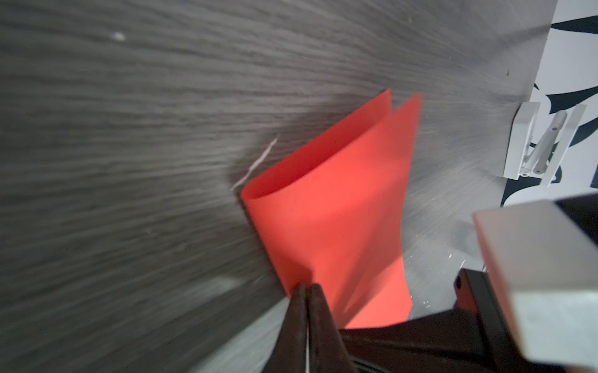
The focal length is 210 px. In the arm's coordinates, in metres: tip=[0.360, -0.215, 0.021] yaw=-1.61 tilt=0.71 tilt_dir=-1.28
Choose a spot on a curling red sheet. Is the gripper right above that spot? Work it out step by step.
Curling red sheet: pixel (325, 201)
Where the gripper would land: (291, 288)
Error right in the image ≈ 0.015 m
Error up in the image ≈ 0.040 m
Image right, in the arm's axes = (cos(yaw), sin(yaw)) = (cos(-1.61), sin(-1.61)) = (-0.039, -0.999)
Image up, in the arm's axes = (-sin(yaw), cos(yaw)) = (0.999, -0.039)
Move = error right × image right + error up × image up = 0.015 × (-0.039, -0.999) + 0.040 × (0.999, -0.039) = (0.039, -0.017) m
Target = tip + move = (0.360, -0.215) + (0.039, -0.017) = (0.399, -0.232) m
Length of the move = √(0.039² + (-0.017)²) = 0.043 m
Lined up (within 0.02 m)? 0.043 ≥ 0.02, so no
